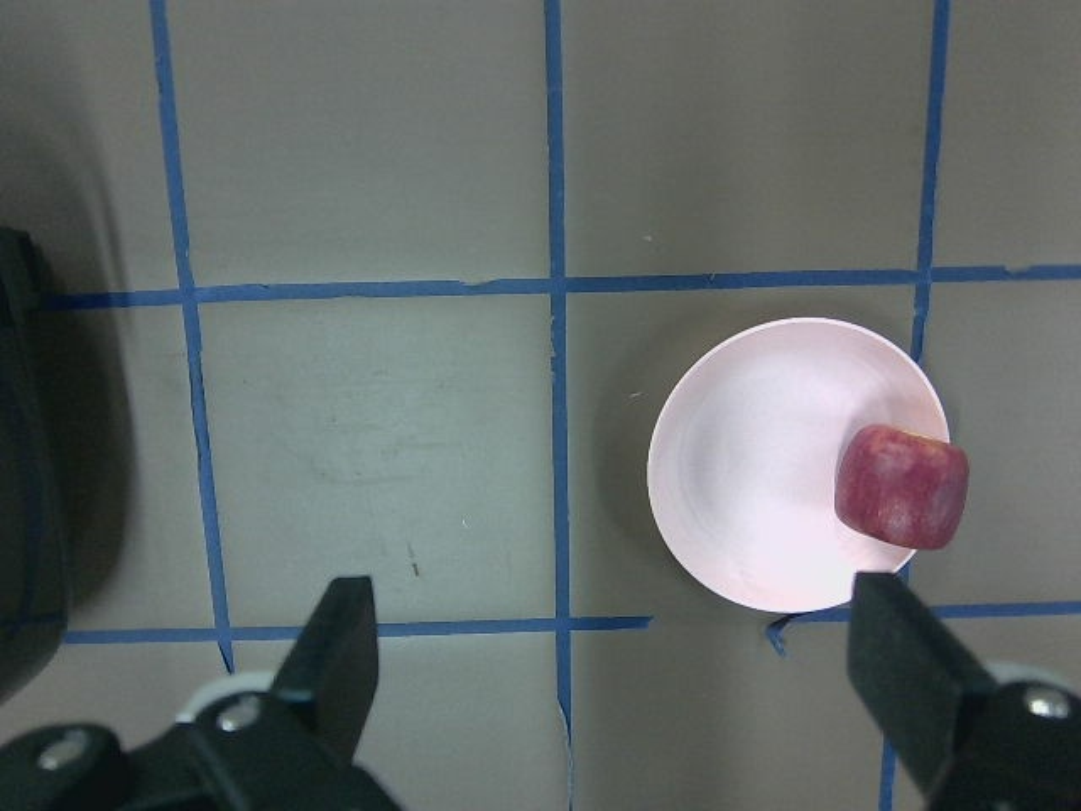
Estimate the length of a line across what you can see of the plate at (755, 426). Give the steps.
Physical size ≈ 19.7 cm
Opposite edges: (748, 606), (835, 322)
Size in the image = √((835 - 748)² + (606 - 322)²) = 297 px
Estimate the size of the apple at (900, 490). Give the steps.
Physical size ≈ 6.7 cm
Opposite edges: (885, 541), (917, 434)
Size in the image = √((917 - 885)² + (541 - 434)²) = 112 px
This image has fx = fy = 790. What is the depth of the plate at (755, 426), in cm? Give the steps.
Distance from the camera = focal length · physical size / size in the image = 790 · 19.7 / 297 = 52.4 cm
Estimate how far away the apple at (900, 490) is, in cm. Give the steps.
Distance from the camera = focal length · physical size / size in the image = 790 · 6.7 / 112 = 47.3 cm
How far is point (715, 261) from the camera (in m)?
0.51
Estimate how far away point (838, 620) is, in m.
0.56
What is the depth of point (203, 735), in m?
0.09
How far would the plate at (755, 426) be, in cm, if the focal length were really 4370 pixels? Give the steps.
Distance from the camera = focal length · physical size / size in the image = 4370 · 19.7 / 297 = 289.9 cm
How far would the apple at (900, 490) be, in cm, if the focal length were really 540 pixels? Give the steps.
Distance from the camera = focal length · physical size / size in the image = 540 · 6.7 / 112 = 32.3 cm
